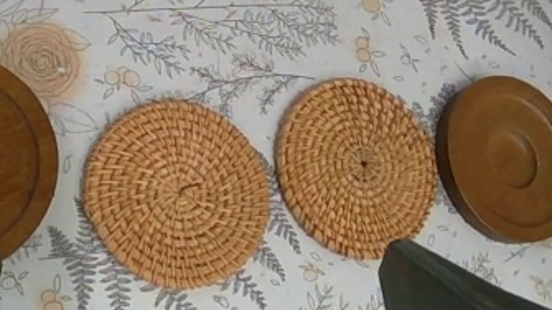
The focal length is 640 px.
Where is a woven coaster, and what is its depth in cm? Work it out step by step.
Location: (175, 198)
Edges: (111, 127), (245, 261)
Size in pixels = √((245 - 111)² + (261 - 127)²) = 190 px
Actual size ≈ 9.8 cm
Distance from the camera = focal length × actual size / size in pixels = 640 × 9.8 / 190 = 33.0 cm
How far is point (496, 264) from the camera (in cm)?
39.8
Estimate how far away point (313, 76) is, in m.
0.381
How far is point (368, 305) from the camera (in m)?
0.361
